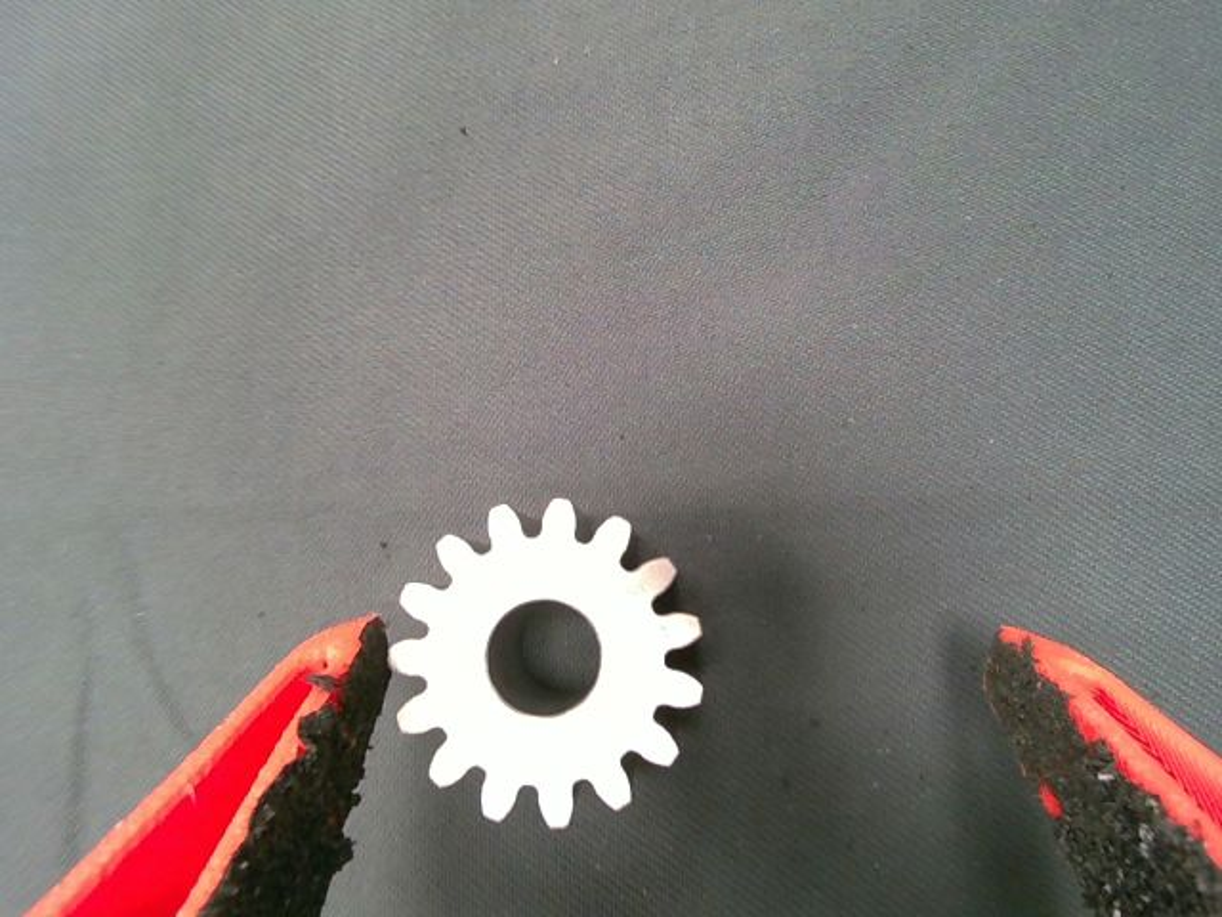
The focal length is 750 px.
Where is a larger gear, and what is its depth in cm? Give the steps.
Pixel: (520, 749)
Endpoints: (532, 537), (566, 821)
Span in pixels = √((566 - 532)² + (821 - 537)²) = 286 px
Physical span ≈ 3.7 cm
Depth = focal length · physical span / span in pixels = 750 · 3.7 / 286 = 9.7 cm
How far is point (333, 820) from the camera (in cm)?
7.6
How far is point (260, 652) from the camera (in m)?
0.128
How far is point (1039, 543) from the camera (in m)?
0.121
